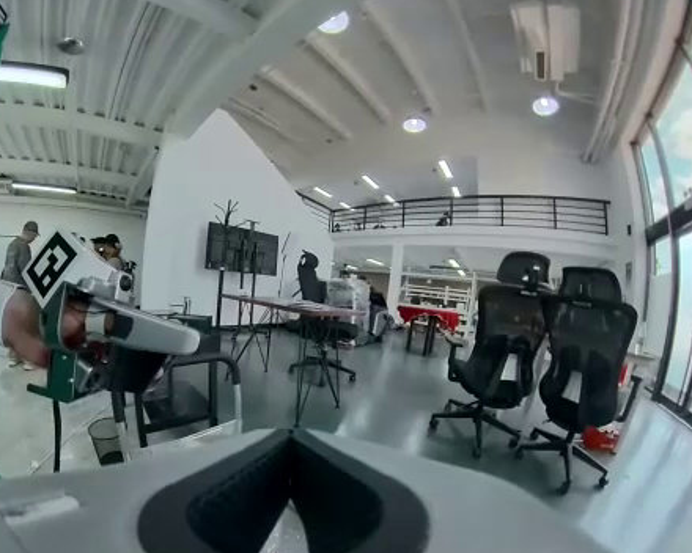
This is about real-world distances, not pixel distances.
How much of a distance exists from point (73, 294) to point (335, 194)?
8528mm

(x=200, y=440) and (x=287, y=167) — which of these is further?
(x=287, y=167)

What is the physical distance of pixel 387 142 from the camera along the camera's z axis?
6739mm

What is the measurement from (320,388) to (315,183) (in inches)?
282.60

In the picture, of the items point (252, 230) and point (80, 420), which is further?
point (252, 230)

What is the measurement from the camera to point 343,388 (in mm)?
1970

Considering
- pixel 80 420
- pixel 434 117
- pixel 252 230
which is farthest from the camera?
pixel 434 117

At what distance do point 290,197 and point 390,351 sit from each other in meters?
3.343

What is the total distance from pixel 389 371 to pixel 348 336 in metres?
0.922

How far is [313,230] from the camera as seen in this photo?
5.154m

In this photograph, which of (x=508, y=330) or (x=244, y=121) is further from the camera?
(x=244, y=121)

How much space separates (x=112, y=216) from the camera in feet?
11.281

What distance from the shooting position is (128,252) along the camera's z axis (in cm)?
371.0

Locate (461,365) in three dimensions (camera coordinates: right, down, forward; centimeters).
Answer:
(78.5, 55.9, 148.6)

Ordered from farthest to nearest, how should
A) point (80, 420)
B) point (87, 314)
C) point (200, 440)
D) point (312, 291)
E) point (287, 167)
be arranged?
point (287, 167), point (312, 291), point (80, 420), point (200, 440), point (87, 314)

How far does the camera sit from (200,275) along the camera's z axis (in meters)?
2.952

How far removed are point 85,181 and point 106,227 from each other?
105.5cm

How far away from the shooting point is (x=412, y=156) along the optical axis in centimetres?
656.8

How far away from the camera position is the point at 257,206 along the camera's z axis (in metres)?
3.798

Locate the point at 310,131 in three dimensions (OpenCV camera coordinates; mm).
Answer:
(-929, -4563, 6974)

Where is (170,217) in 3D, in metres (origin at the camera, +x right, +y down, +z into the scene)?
(-1.942, -0.748, 2.243)

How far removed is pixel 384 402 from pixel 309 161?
786.4 centimetres

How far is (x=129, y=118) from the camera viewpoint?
70.17 inches
